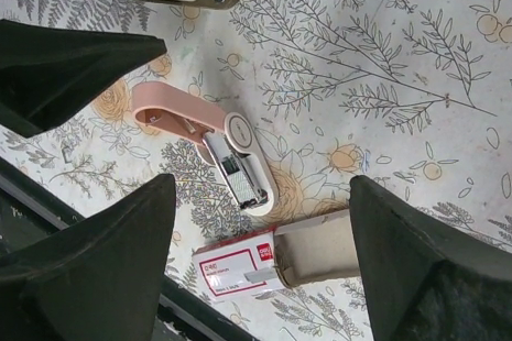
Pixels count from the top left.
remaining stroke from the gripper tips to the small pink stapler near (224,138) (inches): 3.1
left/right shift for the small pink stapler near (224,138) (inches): left 0.9
